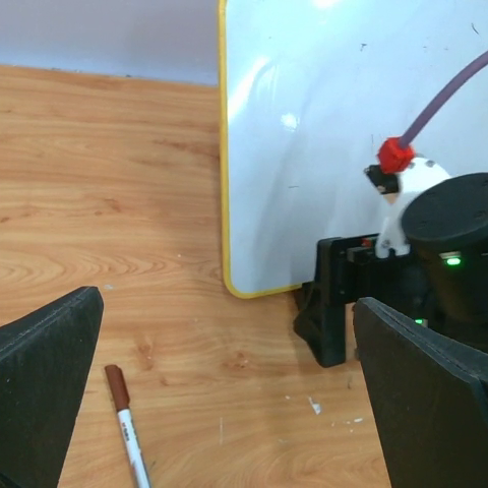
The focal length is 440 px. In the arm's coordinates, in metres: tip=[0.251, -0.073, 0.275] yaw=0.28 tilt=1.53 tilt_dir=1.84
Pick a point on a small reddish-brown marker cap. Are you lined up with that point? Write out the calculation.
Small reddish-brown marker cap: pixel (114, 371)
Spot straight below the gripper: (168, 466)
Gap right in the picture ≈ -0.056 m
Gap up in the picture ≈ 0.071 m
Picture right, in the arm's axes = (cos(yaw), sin(yaw)) = (cos(0.28), sin(0.28)) = (0.961, 0.276)
Picture up, in the arm's axes = (-sin(yaw), cos(yaw)) = (-0.276, 0.961)
Move = gap right × picture right + gap up × picture up = -0.056 × (0.961, 0.276) + 0.071 × (-0.276, 0.961) = (-0.073, 0.053) m
Goal = tip + move = (0.251, -0.073) + (-0.073, 0.053) = (0.178, -0.020) m
Distance to move = √((-0.073)² + 0.053²) = 0.090 m
Lined up (within 0.02 m)? 0.090 ≥ 0.02, so no
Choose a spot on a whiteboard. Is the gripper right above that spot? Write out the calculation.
Whiteboard: pixel (339, 65)
Spot straight below the gripper: (168, 466)
Gap right in the picture ≈ 0.104 m
Gap up in the picture ≈ 0.284 m
Picture right, in the arm's axes = (cos(yaw), sin(yaw)) = (cos(0.28), sin(0.28)) = (0.961, 0.276)
Picture up, in the arm's axes = (-sin(yaw), cos(yaw)) = (-0.276, 0.961)
Move = gap right × picture right + gap up × picture up = 0.104 × (0.961, 0.276) + 0.284 × (-0.276, 0.961) = (0.022, 0.302) m
Goal = tip + move = (0.251, -0.073) + (0.022, 0.302) = (0.273, 0.229) m
Distance to move = √(0.022² + 0.302²) = 0.303 m
Lined up (within 0.02 m)? 0.303 ≥ 0.02, so no
